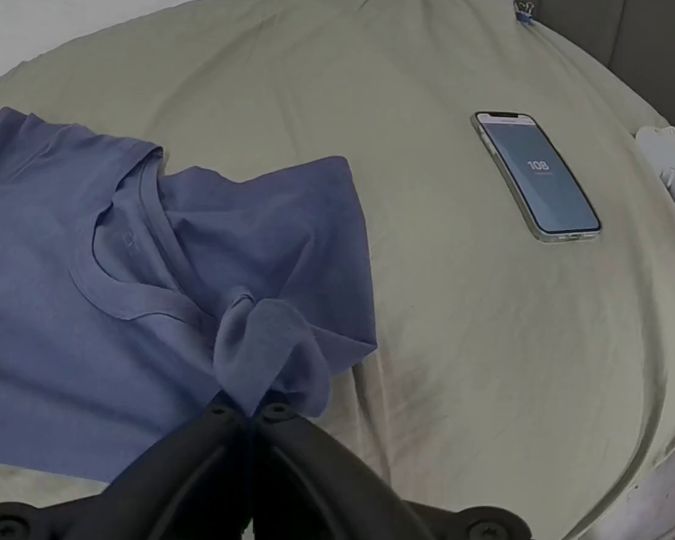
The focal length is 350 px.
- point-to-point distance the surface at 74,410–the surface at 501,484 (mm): 223
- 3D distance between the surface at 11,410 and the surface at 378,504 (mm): 209
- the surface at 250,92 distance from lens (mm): 315
